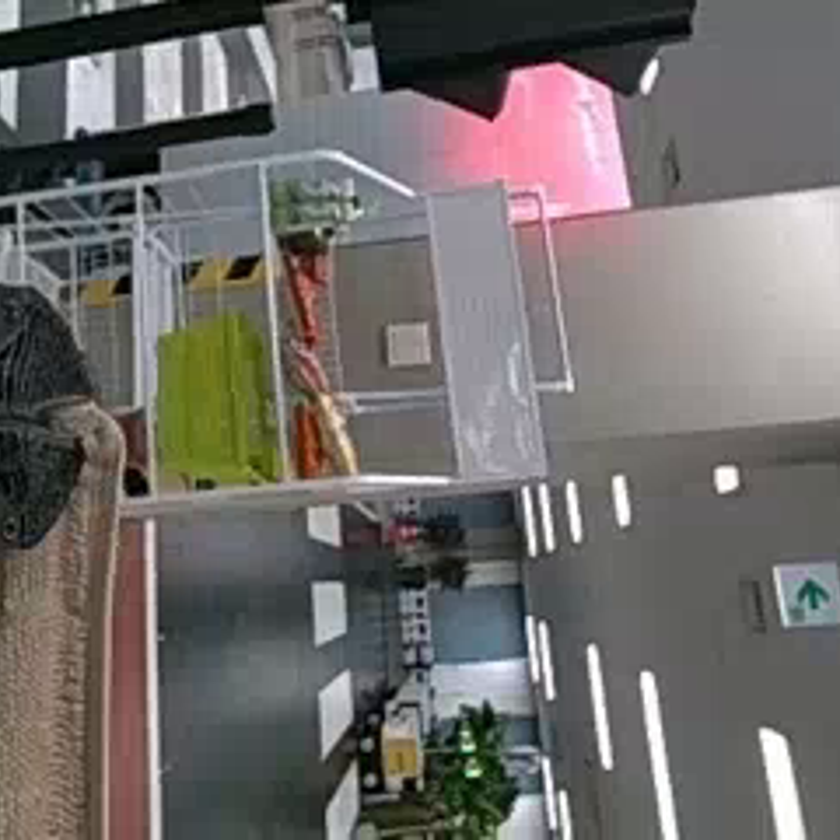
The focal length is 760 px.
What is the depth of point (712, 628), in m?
4.38
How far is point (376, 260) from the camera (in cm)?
231.8
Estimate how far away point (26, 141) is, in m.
2.43
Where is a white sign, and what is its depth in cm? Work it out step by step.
Location: (810, 586)
Endpoints: (809, 566), (814, 625)
Size in pixels = sqrt((814 - 809)^2 + (625 - 566)^2) = 59 px
Real size: about 21.3 cm
Distance = focal length * real size / size in pixels = 760 * 21.3 / 59 = 274.4 cm
